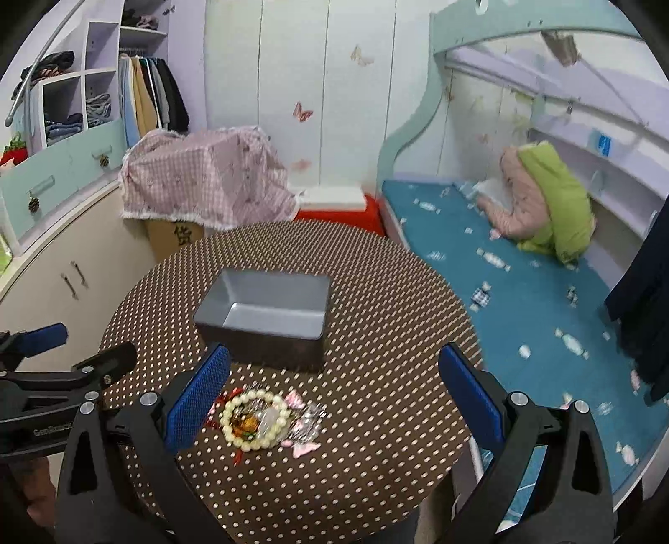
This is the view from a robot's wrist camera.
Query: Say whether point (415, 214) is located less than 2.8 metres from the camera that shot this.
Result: Yes.
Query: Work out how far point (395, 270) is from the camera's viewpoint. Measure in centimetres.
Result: 43.2 centimetres.
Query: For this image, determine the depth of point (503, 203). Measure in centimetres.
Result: 114.4 centimetres.
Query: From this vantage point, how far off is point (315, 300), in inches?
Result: 12.9 inches.
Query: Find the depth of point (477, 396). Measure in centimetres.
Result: 7.3 centimetres.
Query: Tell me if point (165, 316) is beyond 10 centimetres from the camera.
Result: Yes.
